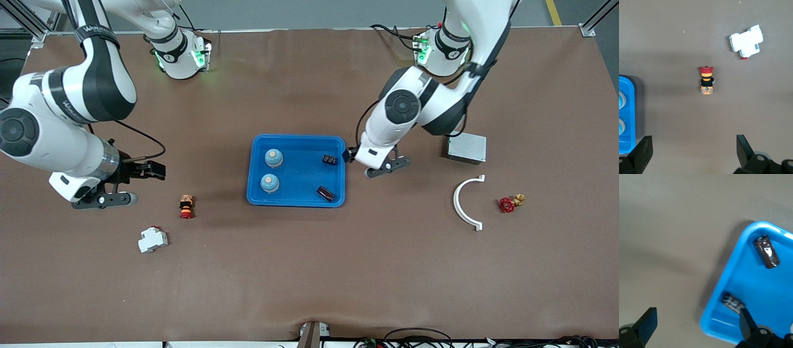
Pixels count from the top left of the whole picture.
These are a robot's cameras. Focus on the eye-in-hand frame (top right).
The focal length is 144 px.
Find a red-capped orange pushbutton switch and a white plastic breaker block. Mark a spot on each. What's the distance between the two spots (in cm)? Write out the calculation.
Red-capped orange pushbutton switch: pixel (706, 80), depth ≈ 40.1 cm
White plastic breaker block: pixel (746, 41), depth ≈ 36.6 cm
Difference in the image plane ≈ 14.0 cm
Depth difference = 40.1 - 36.6 = 3.5 cm
Total distance = √(difference in the image plane² + depth difference²) = √(14.0² + 3.5²) = 14.4 cm
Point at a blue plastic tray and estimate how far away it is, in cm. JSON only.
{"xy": [628, 107], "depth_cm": 45.4}
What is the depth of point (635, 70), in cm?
42.5
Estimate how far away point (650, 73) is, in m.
0.43
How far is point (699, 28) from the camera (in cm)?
39.0
